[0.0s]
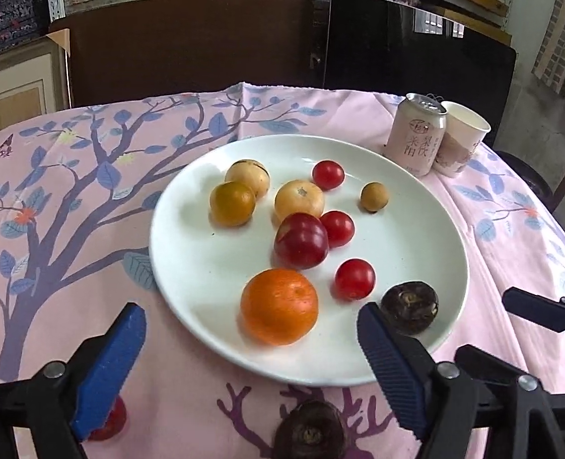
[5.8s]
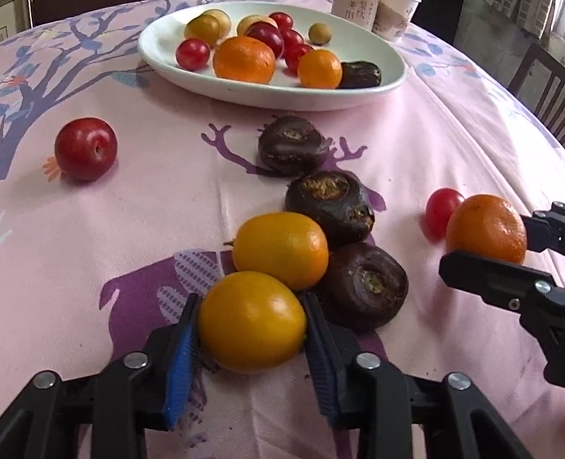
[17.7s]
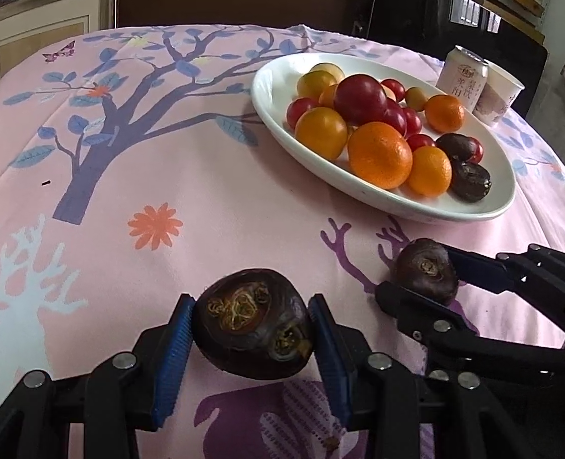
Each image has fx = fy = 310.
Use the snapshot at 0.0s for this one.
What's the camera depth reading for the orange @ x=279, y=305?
16.8cm.
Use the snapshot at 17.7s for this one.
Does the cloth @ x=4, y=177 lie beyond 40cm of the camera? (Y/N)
N.
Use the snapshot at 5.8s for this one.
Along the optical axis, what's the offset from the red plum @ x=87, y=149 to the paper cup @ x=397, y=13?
20.9cm.
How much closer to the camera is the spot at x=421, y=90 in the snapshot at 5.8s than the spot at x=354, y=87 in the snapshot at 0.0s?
67.9cm.
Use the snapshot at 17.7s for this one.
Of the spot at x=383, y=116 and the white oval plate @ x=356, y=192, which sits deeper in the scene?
The spot at x=383, y=116.
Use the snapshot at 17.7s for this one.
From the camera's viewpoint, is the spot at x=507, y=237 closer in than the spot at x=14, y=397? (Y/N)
N.
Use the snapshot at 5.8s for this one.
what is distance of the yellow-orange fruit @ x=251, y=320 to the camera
9.3cm.
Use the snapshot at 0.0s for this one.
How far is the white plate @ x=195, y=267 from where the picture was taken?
21.8cm.
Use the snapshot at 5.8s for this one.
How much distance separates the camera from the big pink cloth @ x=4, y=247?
12.1cm.
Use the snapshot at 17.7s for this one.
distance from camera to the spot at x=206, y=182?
19.6cm.
